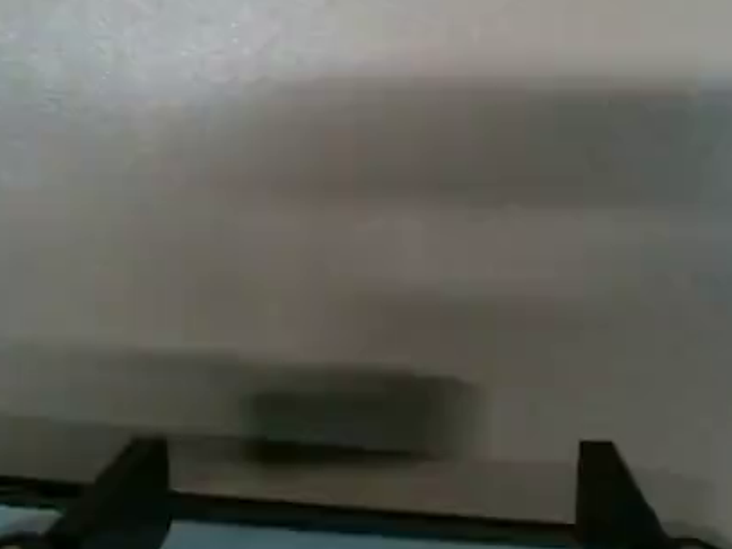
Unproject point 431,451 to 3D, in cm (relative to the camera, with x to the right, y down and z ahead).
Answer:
(1.7, 4.4, 17.7)

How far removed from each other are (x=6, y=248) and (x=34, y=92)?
37 mm

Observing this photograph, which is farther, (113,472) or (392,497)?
(392,497)

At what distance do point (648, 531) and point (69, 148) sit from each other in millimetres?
141

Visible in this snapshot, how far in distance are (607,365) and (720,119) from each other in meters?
0.064

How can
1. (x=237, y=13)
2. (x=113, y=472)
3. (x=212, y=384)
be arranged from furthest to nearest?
(x=212, y=384), (x=237, y=13), (x=113, y=472)

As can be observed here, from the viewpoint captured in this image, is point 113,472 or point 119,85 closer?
point 113,472

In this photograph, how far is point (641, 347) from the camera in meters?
0.167

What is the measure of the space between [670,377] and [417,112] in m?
0.090

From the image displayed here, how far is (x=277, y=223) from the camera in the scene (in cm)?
16.4

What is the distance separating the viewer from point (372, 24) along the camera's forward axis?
0.496 ft

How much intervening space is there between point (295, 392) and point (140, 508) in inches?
1.95

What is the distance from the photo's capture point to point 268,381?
0.174m

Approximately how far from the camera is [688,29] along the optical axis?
0.148m

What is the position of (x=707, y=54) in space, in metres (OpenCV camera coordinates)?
(0.077, -0.050, 0.149)

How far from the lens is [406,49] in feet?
0.499

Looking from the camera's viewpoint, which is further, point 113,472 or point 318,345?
point 318,345

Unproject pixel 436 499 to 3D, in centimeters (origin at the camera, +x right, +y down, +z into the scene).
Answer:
(1.8, 5.7, 18.1)

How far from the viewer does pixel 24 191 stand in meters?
0.165

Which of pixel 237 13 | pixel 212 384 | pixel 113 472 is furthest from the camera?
pixel 212 384

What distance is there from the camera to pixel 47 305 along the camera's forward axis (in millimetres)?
171

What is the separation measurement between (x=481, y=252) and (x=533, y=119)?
3.3 centimetres

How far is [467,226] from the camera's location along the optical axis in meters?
0.162
